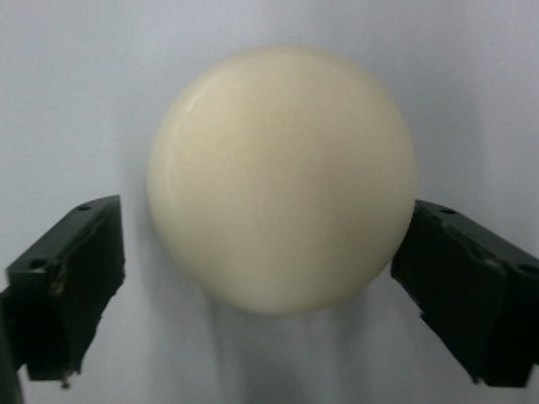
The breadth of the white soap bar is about 2.5 inches.
